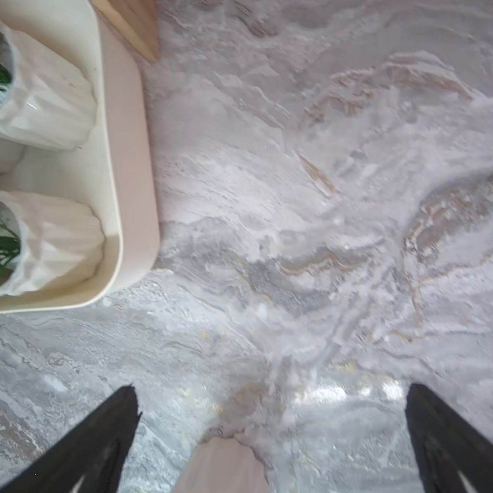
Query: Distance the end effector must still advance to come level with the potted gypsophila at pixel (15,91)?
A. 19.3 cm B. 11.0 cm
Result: A. 19.3 cm
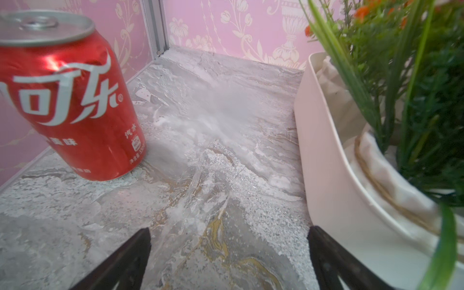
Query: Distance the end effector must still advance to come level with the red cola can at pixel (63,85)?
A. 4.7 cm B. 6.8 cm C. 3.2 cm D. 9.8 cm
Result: C. 3.2 cm
